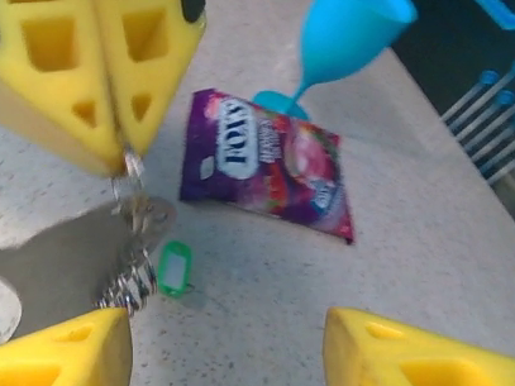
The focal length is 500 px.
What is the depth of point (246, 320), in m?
0.360
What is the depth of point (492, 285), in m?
0.509
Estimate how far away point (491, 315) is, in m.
0.478
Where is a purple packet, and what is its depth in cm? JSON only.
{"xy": [260, 160], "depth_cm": 43.2}
